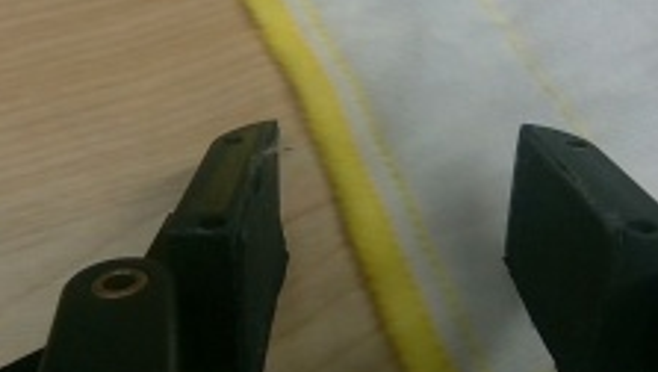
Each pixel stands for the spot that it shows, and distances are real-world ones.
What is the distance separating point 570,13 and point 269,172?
0.084m

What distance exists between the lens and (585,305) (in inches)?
2.96

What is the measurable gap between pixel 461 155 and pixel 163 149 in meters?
0.056

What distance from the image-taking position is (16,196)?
112 mm

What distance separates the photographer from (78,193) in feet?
0.372

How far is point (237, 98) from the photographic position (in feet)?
0.405

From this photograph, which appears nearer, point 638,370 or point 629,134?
point 638,370

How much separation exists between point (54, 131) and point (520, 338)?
9.0 centimetres

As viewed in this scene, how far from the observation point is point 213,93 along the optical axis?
4.87 inches

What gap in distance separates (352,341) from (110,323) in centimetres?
4.9

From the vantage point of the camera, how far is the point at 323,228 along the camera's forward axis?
0.113 m

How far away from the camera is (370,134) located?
0.121m

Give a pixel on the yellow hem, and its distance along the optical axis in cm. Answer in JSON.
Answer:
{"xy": [334, 140], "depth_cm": 12.0}

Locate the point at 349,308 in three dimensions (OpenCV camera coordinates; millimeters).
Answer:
(3, 20, 107)

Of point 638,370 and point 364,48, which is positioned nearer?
point 638,370

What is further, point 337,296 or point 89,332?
point 337,296

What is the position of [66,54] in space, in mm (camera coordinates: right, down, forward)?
(-52, -26, 126)

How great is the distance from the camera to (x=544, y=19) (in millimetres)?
136
